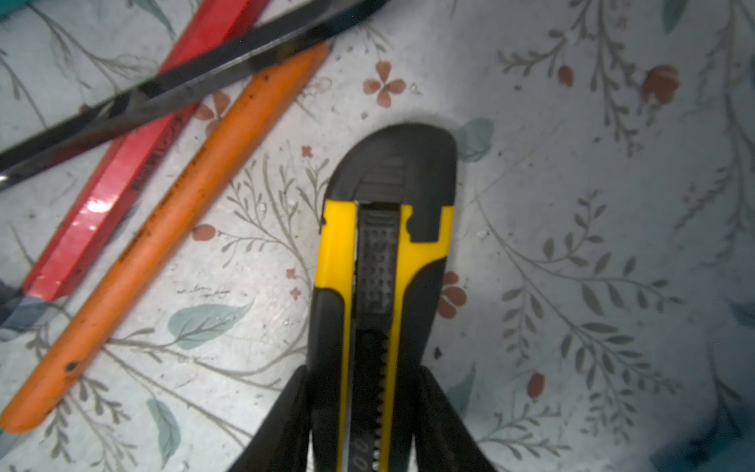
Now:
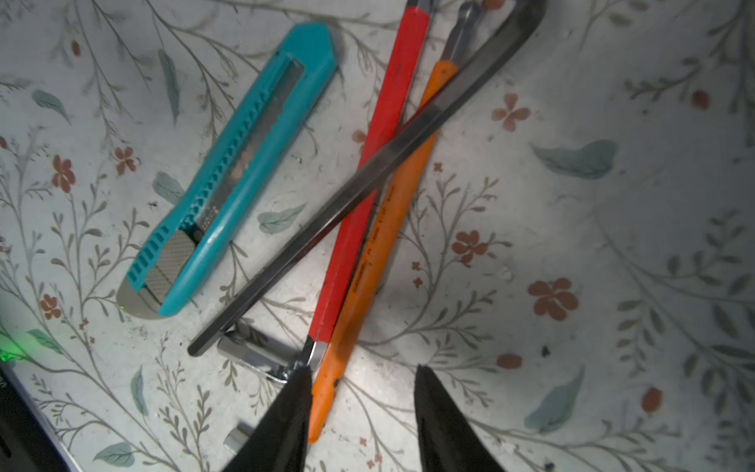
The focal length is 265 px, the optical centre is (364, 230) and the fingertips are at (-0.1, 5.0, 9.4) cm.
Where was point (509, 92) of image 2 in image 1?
[382, 59]
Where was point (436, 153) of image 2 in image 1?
[298, 130]
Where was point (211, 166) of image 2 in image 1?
out of view
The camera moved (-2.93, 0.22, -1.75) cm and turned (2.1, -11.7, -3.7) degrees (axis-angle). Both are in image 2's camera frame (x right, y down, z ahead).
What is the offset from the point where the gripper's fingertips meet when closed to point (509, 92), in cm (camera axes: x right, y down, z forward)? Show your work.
Same point in image 1: (382, 59)
Lens distortion: small
With the camera's turn undone = (382, 59) rotated by (-2.1, 11.7, 3.7) degrees = (448, 69)
Disparity in x = 448 - 509 = -61 px
Pixels from centre = 448 - 364 = 84 px
Depth = (focal length × move right - pixels from centre × move ahead) / disparity = (265 × (-2.93) - 84 × (-1.75)) / (-61) = (-776.45 - (-147)) / (-61) = -629.45 / (-61) = 10.3 cm
Right of the camera ≈ 5.7 cm
Down from the camera ≈ -5.0 cm
Offset = (right, down, depth) - fingertips = (5.7, -5.0, 10.3) - (-0.1, 5.0, 9.4) = (5.8, -10.0, 0.9) cm
Is that point where the fingertips would close? no
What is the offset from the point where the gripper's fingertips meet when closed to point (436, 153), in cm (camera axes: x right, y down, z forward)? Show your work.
Same point in image 1: (298, 130)
Lens distortion: small
With the camera's turn undone = (298, 130) rotated by (-2.1, 11.7, 3.7) degrees = (360, 141)
Disparity in x = 360 - 436 = -76 px
Pixels from centre = 360 - 364 = -4 px
Depth = (focal length × move right - pixels from centre × move ahead) / disparity = (265 × (-2.93) - (-4) × (-1.75)) / (-76) = (-776.45 - 7) / (-76) = -783.45 / (-76) = 10.3 cm
Right of the camera ≈ 2.8 cm
Down from the camera ≈ -2.8 cm
Offset = (right, down, depth) - fingertips = (2.8, -2.8, 10.3) - (-0.1, 5.0, 9.4) = (2.9, -7.8, 0.9) cm
Is that point where the fingertips would close? no
